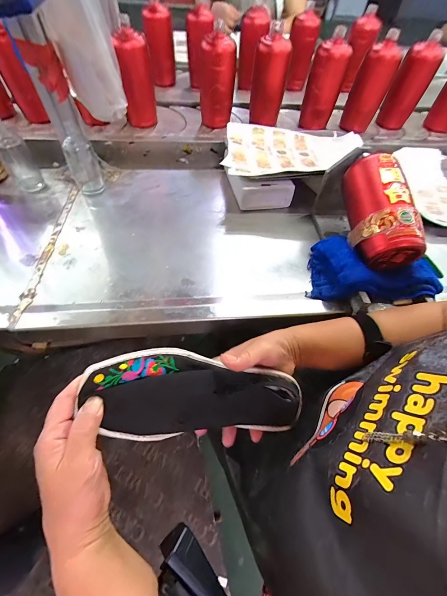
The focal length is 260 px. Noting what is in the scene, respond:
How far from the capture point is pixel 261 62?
613 millimetres

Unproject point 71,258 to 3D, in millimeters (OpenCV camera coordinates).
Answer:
(-252, -65, 430)

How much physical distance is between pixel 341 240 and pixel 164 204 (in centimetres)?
34.7

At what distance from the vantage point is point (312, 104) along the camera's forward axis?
2.362 ft

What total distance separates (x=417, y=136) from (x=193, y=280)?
31.11 inches

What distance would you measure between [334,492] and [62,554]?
217 mm

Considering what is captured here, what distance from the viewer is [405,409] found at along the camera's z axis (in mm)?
193

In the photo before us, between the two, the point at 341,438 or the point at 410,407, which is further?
the point at 341,438

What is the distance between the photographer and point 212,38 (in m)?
0.556

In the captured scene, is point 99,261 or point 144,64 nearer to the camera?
point 99,261

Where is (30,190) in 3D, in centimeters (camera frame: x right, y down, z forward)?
(-39.7, -22.1, 53.2)

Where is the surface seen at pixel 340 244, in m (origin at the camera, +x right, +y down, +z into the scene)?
(0.183, -0.084, 0.405)

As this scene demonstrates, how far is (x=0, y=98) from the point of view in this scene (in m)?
0.621

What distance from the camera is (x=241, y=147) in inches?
21.36

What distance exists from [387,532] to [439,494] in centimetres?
4.0

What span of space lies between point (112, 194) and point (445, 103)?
930 mm

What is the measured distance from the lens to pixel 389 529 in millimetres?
147

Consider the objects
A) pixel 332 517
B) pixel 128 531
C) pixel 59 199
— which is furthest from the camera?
pixel 128 531

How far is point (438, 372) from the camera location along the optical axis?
195mm

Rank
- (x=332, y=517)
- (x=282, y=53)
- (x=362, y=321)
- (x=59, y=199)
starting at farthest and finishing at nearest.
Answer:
(x=282, y=53)
(x=59, y=199)
(x=362, y=321)
(x=332, y=517)

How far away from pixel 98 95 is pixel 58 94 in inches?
3.04

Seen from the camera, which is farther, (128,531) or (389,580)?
(128,531)

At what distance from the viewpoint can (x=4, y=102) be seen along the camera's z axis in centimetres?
62.9
